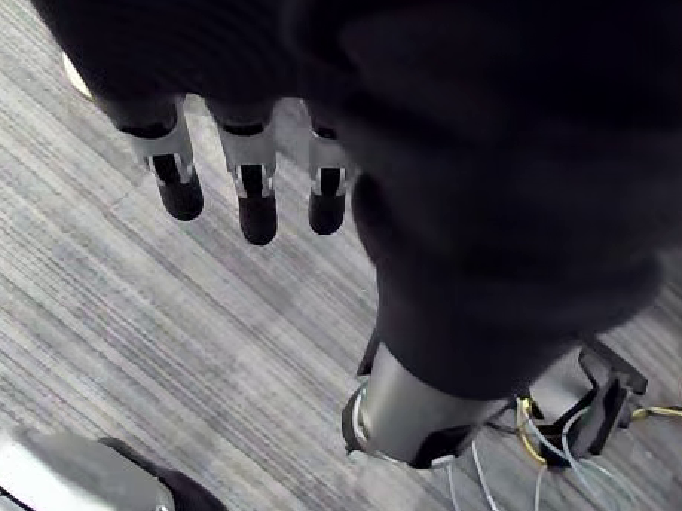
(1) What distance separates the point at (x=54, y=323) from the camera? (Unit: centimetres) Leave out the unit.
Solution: 46.8
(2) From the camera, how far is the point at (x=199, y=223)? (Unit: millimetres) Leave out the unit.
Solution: 582
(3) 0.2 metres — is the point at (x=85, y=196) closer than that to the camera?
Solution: No.
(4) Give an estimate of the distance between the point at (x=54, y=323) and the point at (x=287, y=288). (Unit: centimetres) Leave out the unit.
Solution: 27.8
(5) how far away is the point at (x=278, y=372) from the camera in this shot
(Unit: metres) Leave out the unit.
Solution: 0.554
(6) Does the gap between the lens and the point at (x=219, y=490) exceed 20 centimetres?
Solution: Yes.
